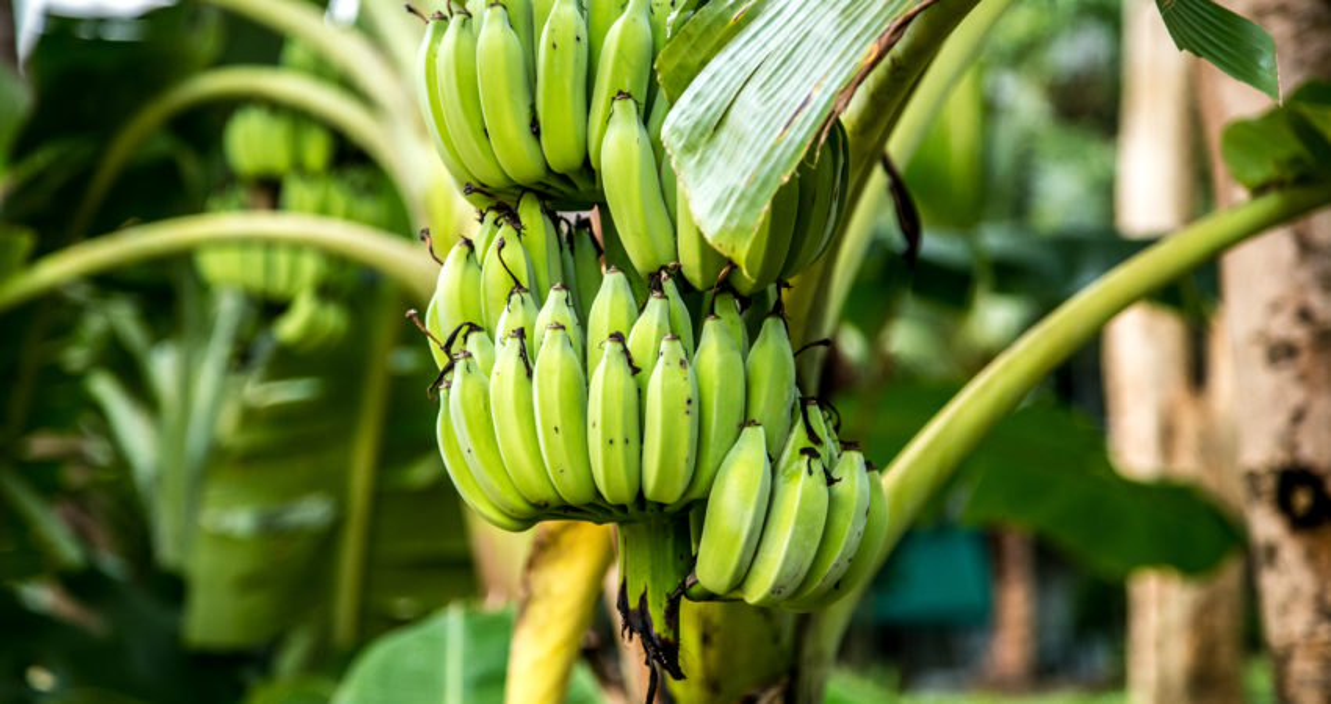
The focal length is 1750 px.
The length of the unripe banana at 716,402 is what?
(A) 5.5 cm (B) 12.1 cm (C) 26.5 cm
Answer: B
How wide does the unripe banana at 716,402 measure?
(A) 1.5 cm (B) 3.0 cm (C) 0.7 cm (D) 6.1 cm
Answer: B
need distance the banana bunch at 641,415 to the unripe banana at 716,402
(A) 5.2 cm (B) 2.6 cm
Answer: A
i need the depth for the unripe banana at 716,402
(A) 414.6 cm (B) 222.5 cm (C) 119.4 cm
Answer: C
